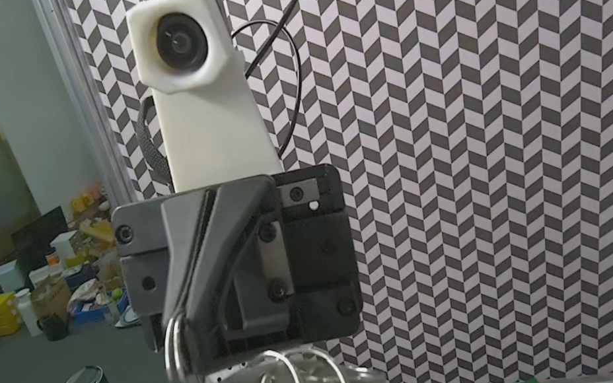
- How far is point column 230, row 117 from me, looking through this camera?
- That's 19.1 cm.
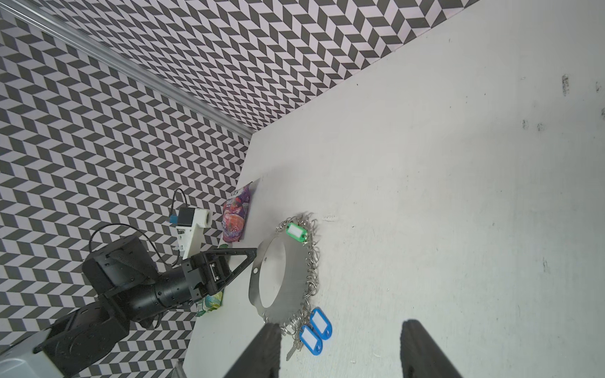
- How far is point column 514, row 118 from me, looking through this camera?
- That's 20.8 cm.
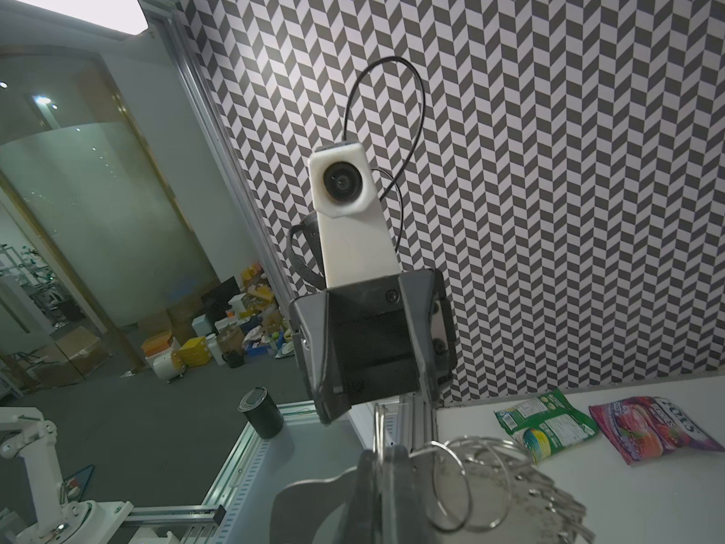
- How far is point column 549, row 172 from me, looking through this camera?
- That's 54.1 cm.
